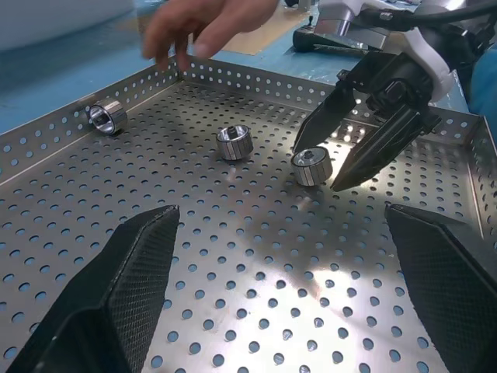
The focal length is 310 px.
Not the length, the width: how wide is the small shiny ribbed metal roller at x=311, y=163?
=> Best guess: 3.3 cm.
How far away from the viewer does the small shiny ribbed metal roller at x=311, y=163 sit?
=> Roughly 26.2 cm from the viewpoint.
